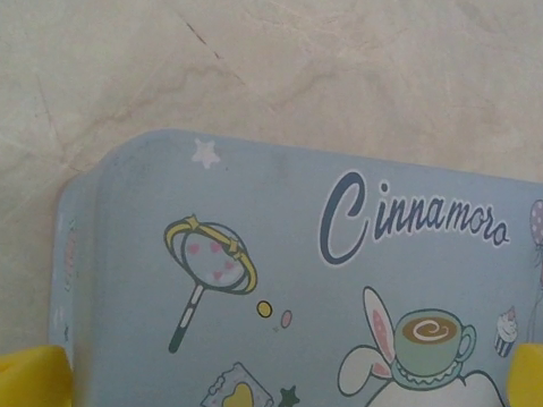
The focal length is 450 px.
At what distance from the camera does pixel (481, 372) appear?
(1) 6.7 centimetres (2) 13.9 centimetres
(2) 13.9 centimetres
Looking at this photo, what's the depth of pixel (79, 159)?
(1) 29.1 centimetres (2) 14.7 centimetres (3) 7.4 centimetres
(2) 14.7 centimetres
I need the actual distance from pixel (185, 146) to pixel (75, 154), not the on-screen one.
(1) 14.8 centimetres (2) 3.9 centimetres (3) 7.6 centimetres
(3) 7.6 centimetres
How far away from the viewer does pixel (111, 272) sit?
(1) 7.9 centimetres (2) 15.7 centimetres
(1) 7.9 centimetres
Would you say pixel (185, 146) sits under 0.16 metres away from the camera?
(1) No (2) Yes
(2) Yes
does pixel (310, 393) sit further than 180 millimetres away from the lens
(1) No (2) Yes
(1) No
